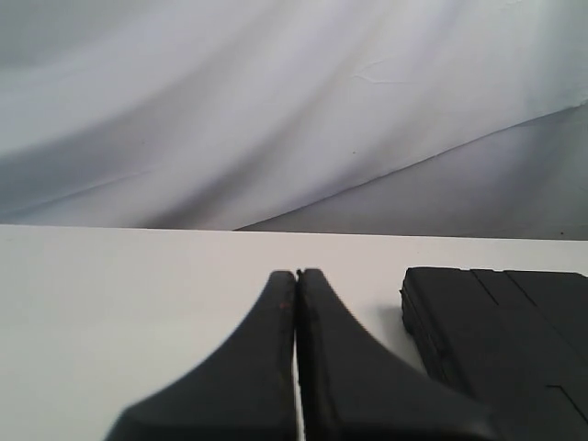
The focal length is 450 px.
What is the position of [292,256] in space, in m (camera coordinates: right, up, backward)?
(0.000, -0.081, -0.645)

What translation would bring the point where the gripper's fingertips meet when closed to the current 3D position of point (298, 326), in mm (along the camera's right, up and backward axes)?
(0, 3, 18)

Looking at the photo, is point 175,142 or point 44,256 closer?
point 44,256

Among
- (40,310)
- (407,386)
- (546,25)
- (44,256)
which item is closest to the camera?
(407,386)

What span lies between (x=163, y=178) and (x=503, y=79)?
2.369ft

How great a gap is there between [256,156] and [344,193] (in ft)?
0.685

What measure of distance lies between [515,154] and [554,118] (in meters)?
0.101

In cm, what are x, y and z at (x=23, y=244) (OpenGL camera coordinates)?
(-38.4, -6.4, -65.3)

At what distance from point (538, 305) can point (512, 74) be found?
625 mm

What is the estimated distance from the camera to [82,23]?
2.774ft

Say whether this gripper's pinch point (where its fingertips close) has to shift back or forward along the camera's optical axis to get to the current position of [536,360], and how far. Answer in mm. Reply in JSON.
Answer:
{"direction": "forward", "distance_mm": 248}

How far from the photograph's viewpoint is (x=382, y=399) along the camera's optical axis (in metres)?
0.060

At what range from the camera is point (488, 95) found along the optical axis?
932 mm

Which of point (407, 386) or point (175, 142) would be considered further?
point (175, 142)

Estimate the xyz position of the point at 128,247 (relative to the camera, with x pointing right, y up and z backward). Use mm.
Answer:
(-237, -68, -655)

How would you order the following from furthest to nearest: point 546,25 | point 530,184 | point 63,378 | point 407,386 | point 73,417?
point 530,184, point 546,25, point 63,378, point 73,417, point 407,386

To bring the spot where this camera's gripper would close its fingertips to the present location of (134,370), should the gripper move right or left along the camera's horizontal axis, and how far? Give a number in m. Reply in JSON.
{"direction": "left", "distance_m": 0.148}

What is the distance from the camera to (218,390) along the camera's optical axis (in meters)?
0.062

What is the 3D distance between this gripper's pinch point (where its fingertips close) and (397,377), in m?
0.054

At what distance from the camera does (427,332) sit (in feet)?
1.399

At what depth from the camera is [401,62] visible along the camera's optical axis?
90.1cm

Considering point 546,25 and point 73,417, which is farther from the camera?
point 546,25

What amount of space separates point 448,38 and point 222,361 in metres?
0.943

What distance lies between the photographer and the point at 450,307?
0.436 meters

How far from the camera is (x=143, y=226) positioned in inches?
38.44

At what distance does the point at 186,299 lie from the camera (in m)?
0.535

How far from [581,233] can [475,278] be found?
722 millimetres
